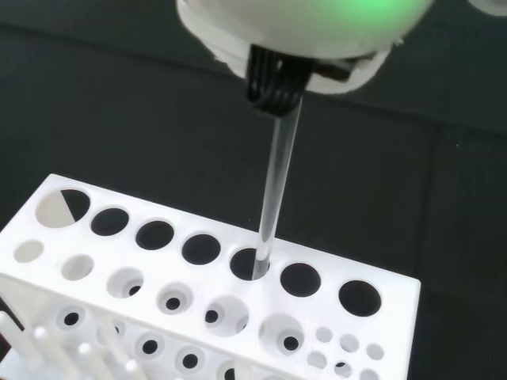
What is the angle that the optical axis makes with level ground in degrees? 50
